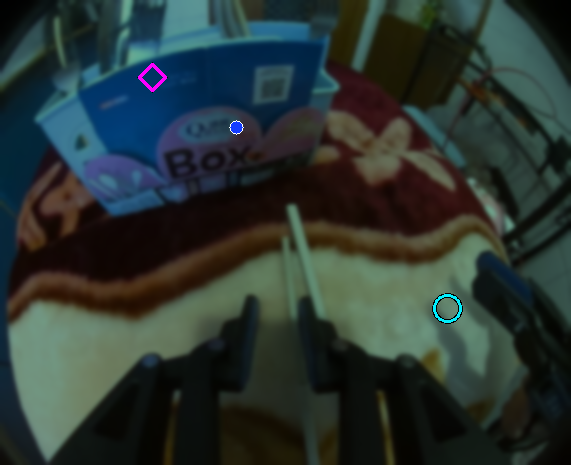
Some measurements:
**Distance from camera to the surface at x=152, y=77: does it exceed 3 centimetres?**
yes

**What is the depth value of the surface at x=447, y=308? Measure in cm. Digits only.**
13.0

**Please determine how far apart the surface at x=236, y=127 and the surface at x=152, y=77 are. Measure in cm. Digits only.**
5.4

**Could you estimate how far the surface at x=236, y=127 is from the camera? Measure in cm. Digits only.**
10.6

